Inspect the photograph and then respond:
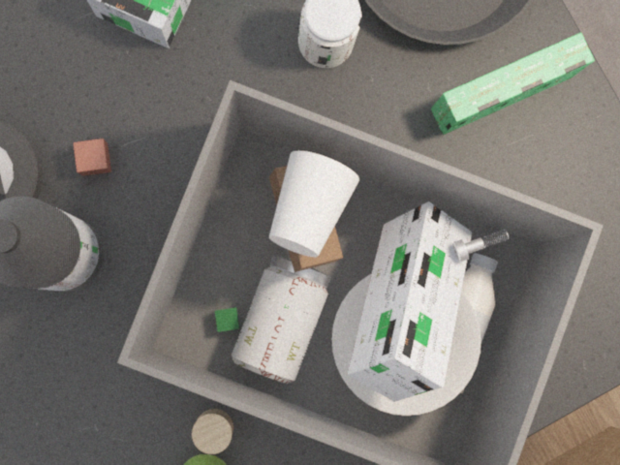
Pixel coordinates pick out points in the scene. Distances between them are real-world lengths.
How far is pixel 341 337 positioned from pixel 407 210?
0.178 meters

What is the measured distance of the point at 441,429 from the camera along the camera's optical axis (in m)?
1.226

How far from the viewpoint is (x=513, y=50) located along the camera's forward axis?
1.267 metres

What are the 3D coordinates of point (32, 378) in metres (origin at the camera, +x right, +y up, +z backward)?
(-0.328, -0.172, -1.212)

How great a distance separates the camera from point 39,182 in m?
1.211

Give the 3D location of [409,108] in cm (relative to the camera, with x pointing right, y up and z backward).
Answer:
(12.1, 15.2, -125.6)

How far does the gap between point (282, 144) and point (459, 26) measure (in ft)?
0.859

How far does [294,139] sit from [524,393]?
0.380m

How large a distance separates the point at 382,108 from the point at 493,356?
327 mm

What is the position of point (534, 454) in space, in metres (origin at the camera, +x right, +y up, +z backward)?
(0.465, -0.461, -2.139)

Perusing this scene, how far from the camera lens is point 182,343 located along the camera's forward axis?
4.003ft

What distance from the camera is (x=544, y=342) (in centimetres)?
104.7

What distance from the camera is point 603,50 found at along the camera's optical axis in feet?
6.341

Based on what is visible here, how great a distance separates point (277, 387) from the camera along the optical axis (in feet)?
4.006

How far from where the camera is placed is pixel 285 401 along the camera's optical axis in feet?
3.981

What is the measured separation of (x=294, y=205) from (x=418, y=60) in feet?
1.059

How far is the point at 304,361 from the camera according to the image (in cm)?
122.5

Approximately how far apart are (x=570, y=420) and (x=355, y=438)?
3.878ft
